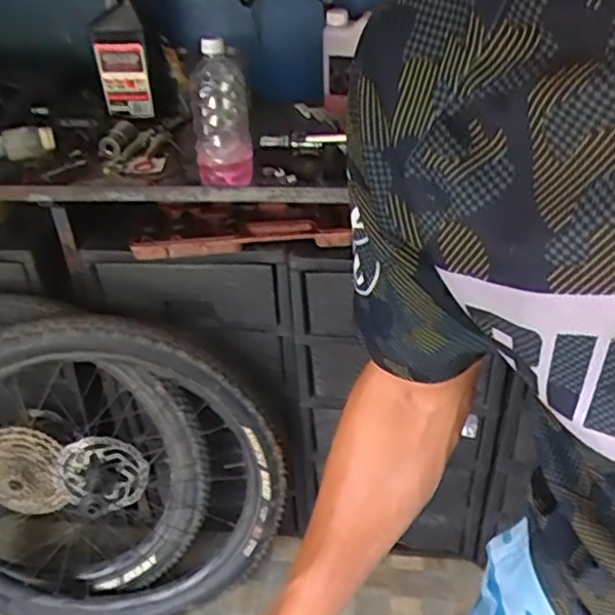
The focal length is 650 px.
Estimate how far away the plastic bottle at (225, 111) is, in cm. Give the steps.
Endpoints: (214, 37), (227, 186)
Actual size ≈ 22.0 cm
Size in pixels = √((227 − 214)² + (186 − 37)²) = 150 px
Distance from the camera = focal length × actual size / size in pixels = 650 × 22.0 / 150 = 95.3 cm
